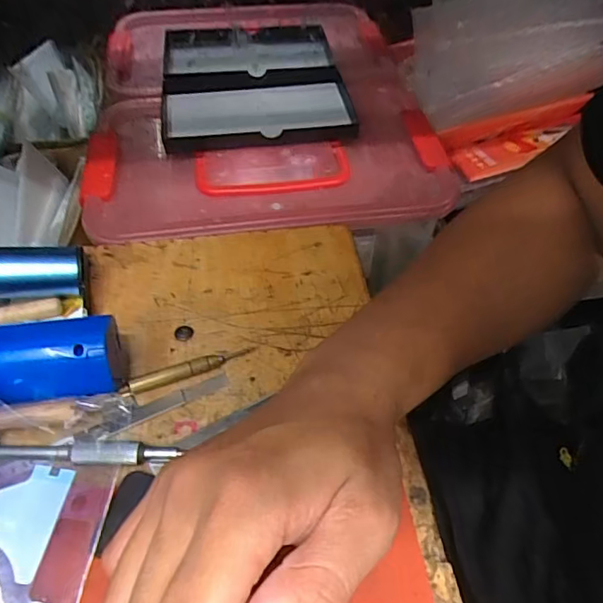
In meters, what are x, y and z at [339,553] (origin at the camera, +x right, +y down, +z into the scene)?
(0.012, 0.079, 0.158)

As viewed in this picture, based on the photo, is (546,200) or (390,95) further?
(390,95)

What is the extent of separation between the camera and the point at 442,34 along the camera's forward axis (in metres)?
0.478

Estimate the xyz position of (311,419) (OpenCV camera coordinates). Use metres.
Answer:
(0.004, 0.046, 0.200)

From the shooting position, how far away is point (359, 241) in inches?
17.62

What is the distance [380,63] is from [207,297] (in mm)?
379

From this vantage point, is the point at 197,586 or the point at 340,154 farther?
the point at 340,154

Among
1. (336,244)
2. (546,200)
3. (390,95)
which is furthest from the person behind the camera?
(390,95)

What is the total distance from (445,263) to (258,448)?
169 millimetres

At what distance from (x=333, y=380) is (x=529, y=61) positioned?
0.413 m

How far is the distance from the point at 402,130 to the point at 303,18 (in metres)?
0.230

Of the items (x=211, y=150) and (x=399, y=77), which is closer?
(x=211, y=150)

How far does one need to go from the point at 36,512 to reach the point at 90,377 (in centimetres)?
6.5

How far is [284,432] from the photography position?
0.189 meters

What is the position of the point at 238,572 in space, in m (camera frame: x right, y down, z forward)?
(-0.019, 0.082, 0.153)

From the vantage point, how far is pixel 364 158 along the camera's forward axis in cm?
46.4

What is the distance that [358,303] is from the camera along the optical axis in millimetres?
322

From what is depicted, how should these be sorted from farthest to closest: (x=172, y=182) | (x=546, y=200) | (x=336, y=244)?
(x=172, y=182)
(x=336, y=244)
(x=546, y=200)

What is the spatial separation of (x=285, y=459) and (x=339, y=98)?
41.5 cm

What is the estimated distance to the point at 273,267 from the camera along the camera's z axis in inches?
13.41

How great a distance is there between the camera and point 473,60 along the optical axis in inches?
19.09

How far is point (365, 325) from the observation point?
10.22 inches

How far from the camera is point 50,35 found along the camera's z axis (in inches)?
24.38
